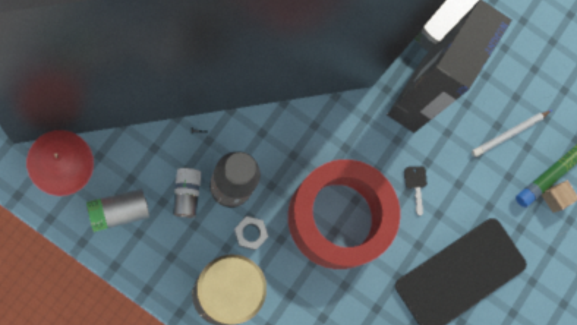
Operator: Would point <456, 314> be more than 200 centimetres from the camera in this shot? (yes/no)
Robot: no
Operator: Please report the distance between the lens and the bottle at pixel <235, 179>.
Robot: 83.9 centimetres
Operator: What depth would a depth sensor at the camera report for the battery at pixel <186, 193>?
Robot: 91.2 centimetres
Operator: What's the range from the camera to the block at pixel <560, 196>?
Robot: 97.7 centimetres
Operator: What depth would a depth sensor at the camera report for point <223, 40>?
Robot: 72.8 centimetres
